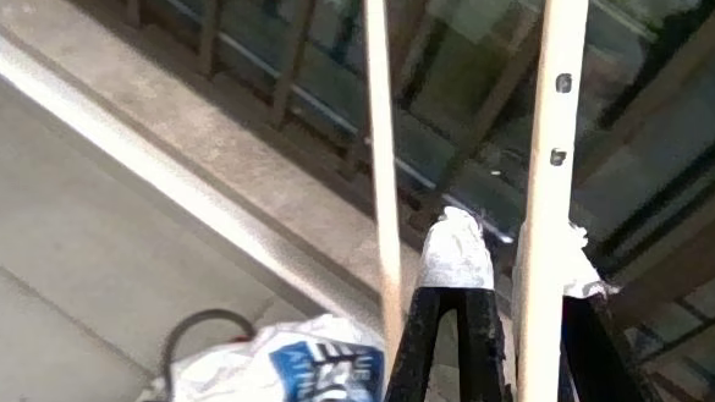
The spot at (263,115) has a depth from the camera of one hundred twenty-one centimetres.
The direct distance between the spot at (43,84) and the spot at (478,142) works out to eighty-two centimetres.
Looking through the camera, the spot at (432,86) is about ninety-seven centimetres away.
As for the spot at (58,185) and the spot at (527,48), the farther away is the spot at (58,185).
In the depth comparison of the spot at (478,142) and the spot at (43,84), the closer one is the spot at (478,142).
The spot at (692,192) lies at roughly eighty-five centimetres from the camera.
